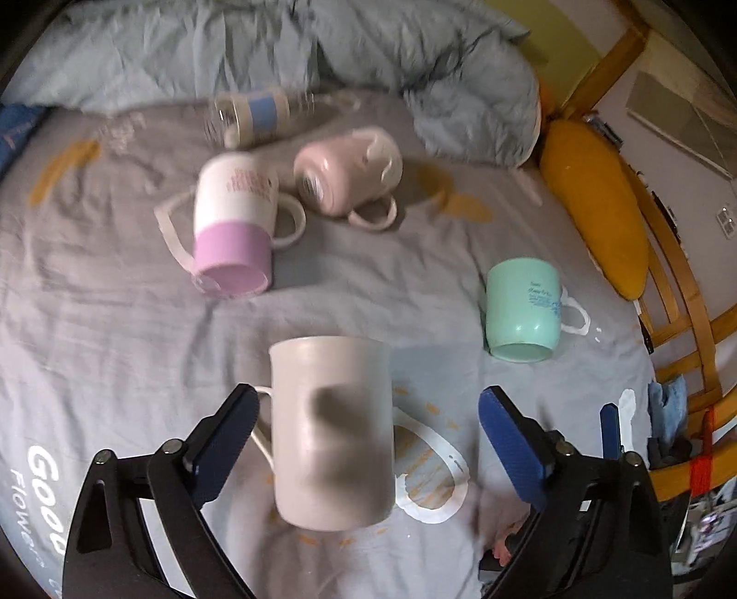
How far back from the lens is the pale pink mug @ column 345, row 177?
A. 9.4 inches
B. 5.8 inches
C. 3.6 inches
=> A
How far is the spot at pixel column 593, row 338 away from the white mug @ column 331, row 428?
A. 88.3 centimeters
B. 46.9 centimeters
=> B
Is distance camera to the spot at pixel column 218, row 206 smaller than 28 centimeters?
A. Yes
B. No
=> A
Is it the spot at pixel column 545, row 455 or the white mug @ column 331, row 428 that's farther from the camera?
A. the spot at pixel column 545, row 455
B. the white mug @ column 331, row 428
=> B
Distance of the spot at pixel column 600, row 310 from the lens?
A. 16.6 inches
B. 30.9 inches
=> A
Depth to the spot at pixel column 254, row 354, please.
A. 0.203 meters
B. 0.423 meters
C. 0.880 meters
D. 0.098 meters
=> A
